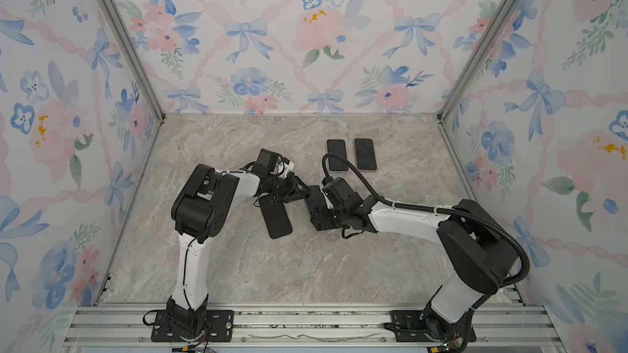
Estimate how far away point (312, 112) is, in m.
1.268
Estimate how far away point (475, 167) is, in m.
1.077
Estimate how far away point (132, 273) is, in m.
0.842
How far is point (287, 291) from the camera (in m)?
0.814
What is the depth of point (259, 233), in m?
0.917
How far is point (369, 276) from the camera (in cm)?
84.1
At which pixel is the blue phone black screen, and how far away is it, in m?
(337, 148), 1.122 m
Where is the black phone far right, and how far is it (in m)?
(365, 160), 1.086 m
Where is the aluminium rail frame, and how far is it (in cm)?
(533, 326), 77.5 cm
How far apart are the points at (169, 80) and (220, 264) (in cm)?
70.5
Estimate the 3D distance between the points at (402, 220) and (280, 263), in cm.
41.7
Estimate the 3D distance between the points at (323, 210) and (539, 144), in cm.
60.6
